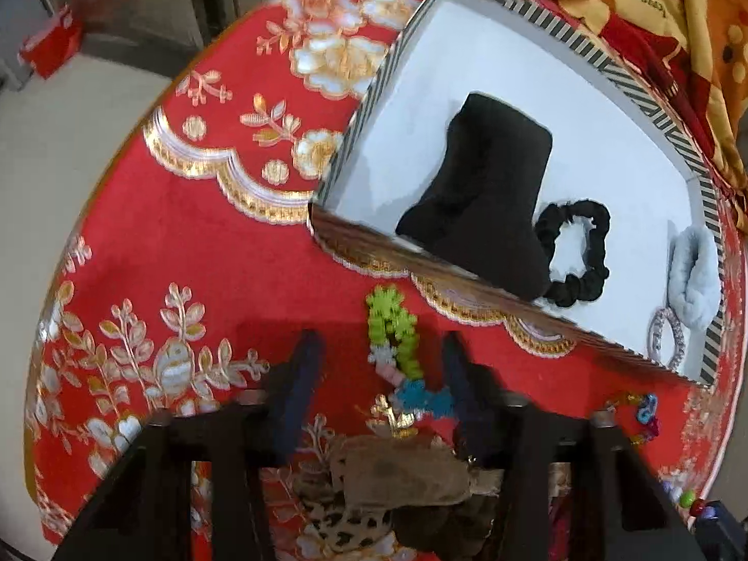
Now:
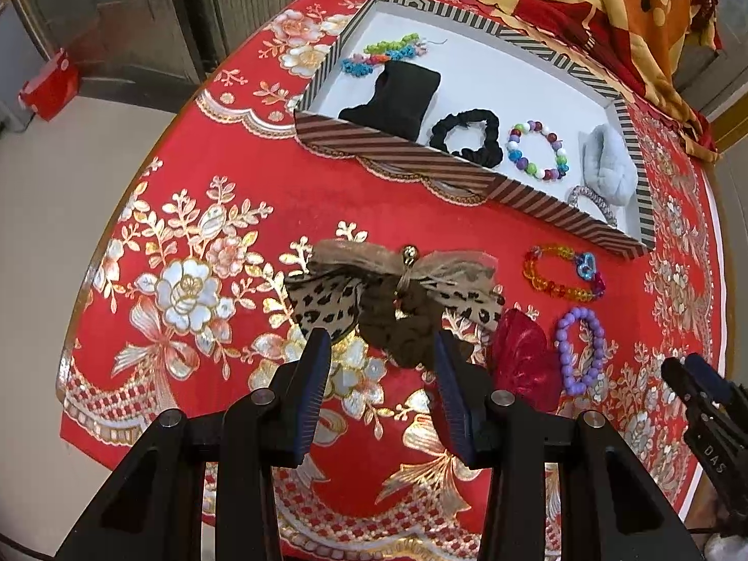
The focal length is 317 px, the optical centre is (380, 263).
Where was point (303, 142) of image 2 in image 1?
[322, 238]
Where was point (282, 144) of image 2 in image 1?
[285, 236]
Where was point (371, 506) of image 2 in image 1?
out of view
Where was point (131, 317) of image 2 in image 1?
[90, 463]
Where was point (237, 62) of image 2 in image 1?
[219, 58]
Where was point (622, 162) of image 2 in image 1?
[712, 282]
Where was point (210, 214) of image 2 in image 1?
[170, 355]
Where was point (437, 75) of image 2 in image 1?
[548, 137]
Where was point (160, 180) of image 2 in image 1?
[91, 280]
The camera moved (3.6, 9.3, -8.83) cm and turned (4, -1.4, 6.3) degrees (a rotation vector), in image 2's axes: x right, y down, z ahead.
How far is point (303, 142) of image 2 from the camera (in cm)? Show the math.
Match in image 1: (322, 238)
Lens distortion: too large to triangulate
Depth by eye ≈ 22.4 cm
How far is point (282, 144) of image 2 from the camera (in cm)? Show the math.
Match in image 1: (285, 236)
Lens distortion: too large to triangulate
Depth by eye ≈ 22.2 cm
